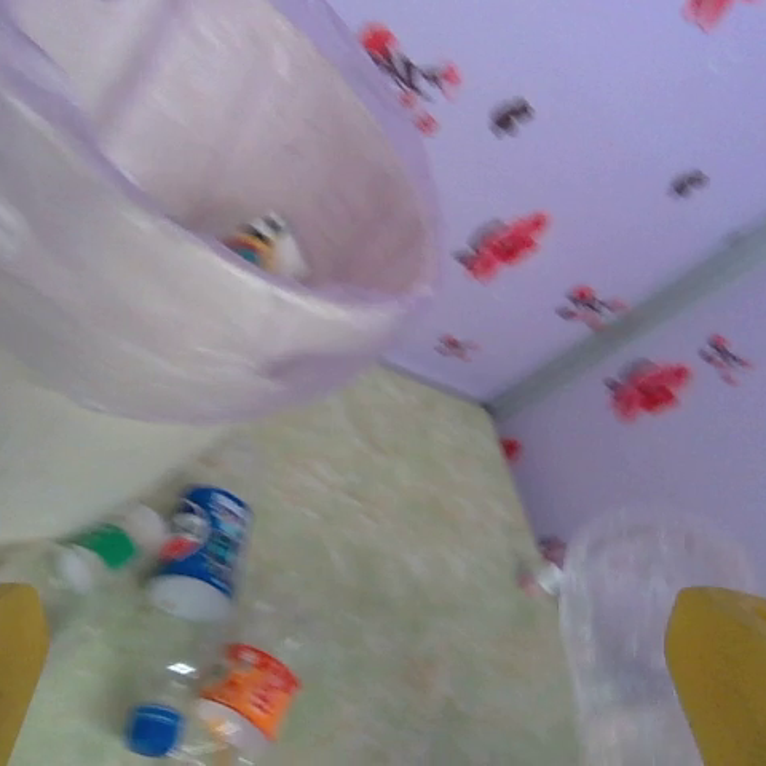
The scene depth at the bin near [75, 367] is 22.8 cm.
To center on the bin near [75, 367], the arm must translate left.
